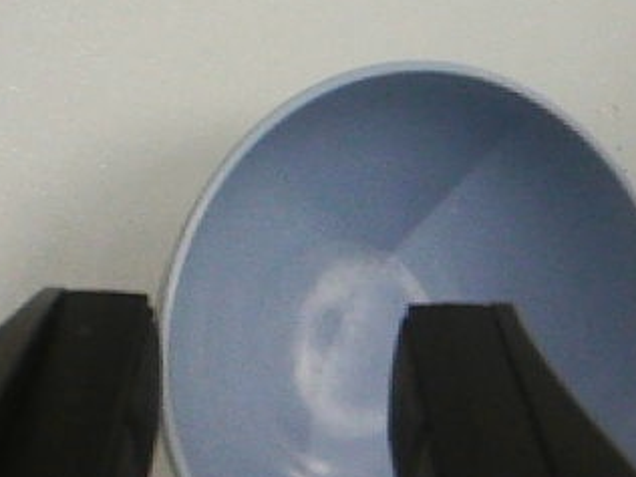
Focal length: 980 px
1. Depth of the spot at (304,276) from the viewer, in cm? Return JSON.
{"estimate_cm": 28}
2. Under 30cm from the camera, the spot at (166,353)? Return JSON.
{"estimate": true}
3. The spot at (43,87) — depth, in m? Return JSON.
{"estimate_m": 0.30}
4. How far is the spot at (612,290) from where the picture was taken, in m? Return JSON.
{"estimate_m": 0.26}
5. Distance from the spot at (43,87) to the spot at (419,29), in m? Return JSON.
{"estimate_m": 0.12}
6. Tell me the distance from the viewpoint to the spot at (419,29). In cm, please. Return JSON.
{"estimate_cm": 32}
